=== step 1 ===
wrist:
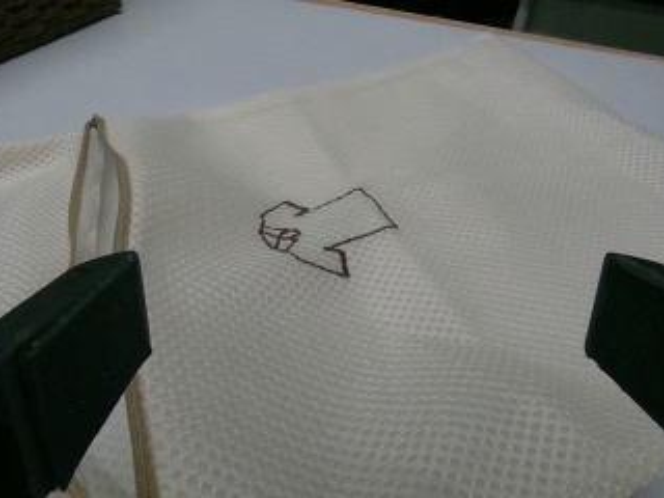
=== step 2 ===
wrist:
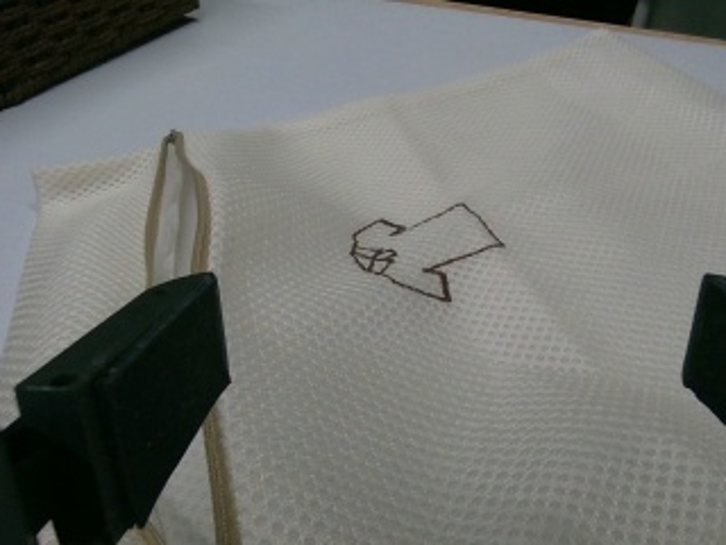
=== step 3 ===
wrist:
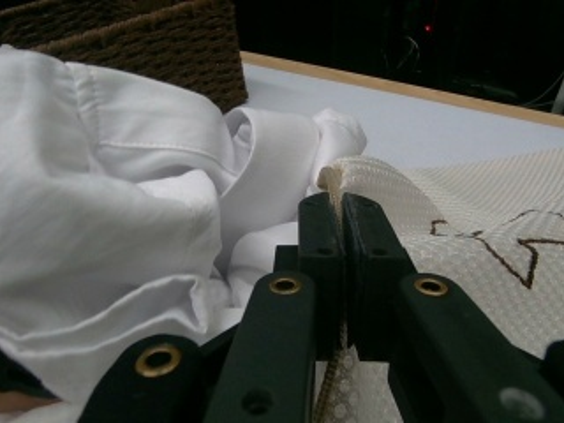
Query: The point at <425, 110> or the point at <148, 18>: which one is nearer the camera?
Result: point at <148, 18>
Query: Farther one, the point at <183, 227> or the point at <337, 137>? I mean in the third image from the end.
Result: point at <337, 137>
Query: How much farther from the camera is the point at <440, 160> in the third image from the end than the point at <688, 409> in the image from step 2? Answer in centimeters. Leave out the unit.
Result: 11
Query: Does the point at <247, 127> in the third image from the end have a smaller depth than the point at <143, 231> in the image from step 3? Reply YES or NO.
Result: NO.
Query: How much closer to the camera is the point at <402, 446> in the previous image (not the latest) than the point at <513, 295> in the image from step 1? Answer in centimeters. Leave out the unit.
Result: 5
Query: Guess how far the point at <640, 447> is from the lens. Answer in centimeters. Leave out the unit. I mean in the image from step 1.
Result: 14
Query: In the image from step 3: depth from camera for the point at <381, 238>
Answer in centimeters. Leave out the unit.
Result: 8
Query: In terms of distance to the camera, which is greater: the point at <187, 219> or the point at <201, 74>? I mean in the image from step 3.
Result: point at <201, 74>
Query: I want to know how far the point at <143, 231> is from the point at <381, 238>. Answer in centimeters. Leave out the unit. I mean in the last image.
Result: 8
